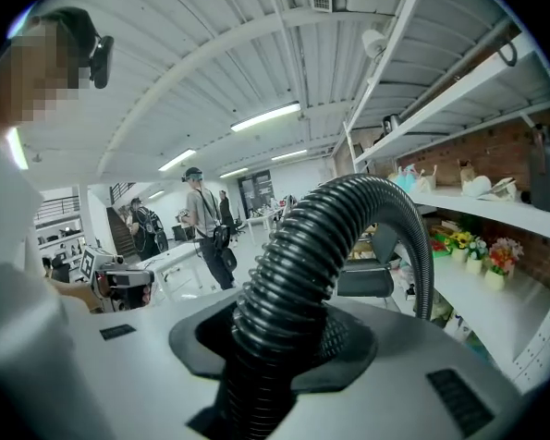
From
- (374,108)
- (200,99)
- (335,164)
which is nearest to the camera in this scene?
(374,108)

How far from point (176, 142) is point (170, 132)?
47.1cm

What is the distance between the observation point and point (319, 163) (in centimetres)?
468.9

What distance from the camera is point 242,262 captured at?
9.157 feet

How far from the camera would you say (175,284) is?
7.306 ft

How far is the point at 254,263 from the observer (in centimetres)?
270.3

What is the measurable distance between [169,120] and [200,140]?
1135 millimetres

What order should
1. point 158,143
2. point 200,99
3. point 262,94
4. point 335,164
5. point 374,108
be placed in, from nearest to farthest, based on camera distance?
point 374,108 < point 200,99 < point 262,94 < point 158,143 < point 335,164

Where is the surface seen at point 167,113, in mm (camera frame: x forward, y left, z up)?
(1603, 1753, 1755)

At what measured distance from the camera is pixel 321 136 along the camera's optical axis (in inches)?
162.60

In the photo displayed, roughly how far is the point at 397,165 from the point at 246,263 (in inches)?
118.63

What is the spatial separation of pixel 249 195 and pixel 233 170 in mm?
1108

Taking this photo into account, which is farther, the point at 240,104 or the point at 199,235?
the point at 240,104

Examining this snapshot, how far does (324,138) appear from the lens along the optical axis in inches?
167.31

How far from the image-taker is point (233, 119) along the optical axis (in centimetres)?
244.9

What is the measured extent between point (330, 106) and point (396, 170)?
1.955 metres

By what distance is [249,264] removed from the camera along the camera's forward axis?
268.1 centimetres

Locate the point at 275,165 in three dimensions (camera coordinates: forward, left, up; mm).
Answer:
(4829, -3, 1976)

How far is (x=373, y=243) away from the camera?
41.25 inches

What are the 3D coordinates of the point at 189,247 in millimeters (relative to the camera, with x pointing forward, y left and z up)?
(1672, 1125, -365)

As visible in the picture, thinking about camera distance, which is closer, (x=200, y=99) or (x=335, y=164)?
(x=200, y=99)

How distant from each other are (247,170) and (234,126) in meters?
2.813
